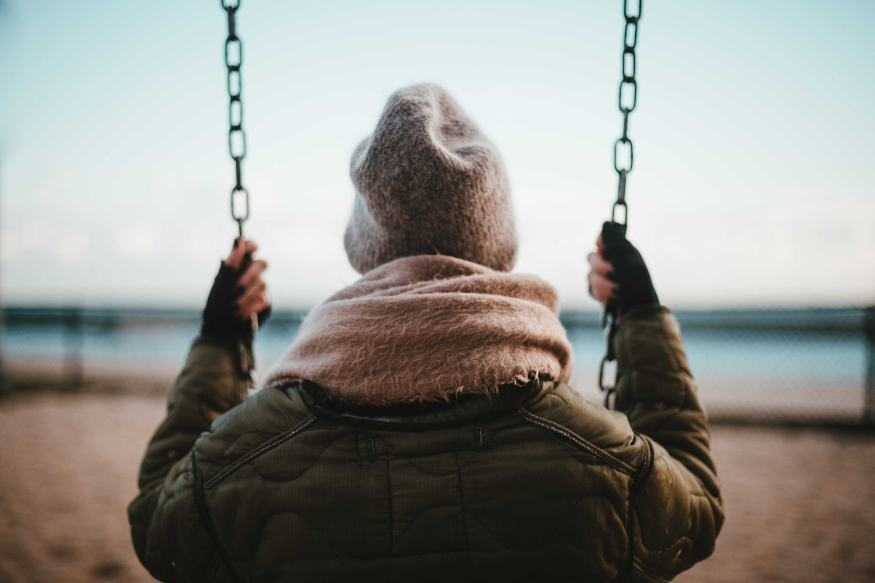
(1) width of the textured wool hat seen at (428, 187) in centimetres? Answer in a sentence.
Solution: The true width of the textured wool hat seen at (428, 187) is 20.8 centimetres.
(2) How long would a straight line from the black fingerless glove seen at (626, 269) to the pink fuzzy scarf seen at (428, 334) be in centimetres? Answer in a sentence.
Solution: The pink fuzzy scarf seen at (428, 334) lies at a distance from the black fingerless glove seen at (626, 269) of about 39.4 centimetres.
(3) The black fingerless glove seen at (626, 269) is how far from the camera in centimetres? Answer in a sentence.
Solution: The distance between the camera and the black fingerless glove seen at (626, 269) comes out to 95.0 centimetres.
